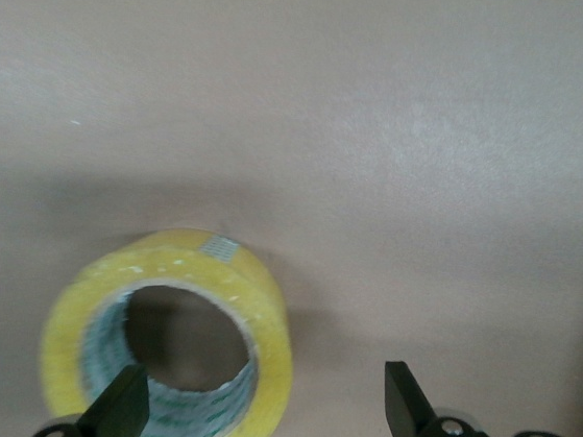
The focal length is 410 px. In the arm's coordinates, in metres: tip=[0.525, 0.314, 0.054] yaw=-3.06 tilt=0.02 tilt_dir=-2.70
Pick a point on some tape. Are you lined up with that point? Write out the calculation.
Tape: pixel (209, 430)
Spot straight below the gripper: (267, 369)
Offset right in the picture ~ -0.028 m
Offset up in the picture ~ -0.035 m
Picture right, in the arm's axes = (cos(yaw), sin(yaw)) = (cos(-3.06), sin(-3.06)) = (-0.997, -0.082)
Picture up, in the arm's axes = (-sin(yaw), cos(yaw)) = (0.082, -0.997)
Move = offset right * picture right + offset up * picture up = -0.028 * (-0.997, -0.082) + (-0.035) * (0.082, -0.997) = (0.025, 0.037) m
Goal = tip + move = (0.525, 0.314) + (0.025, 0.037) = (0.550, 0.351) m
Distance to move = sqrt(0.025**2 + 0.037**2) = 0.045 m
Lined up (within 0.02 m)? 0.045 >= 0.02, so no
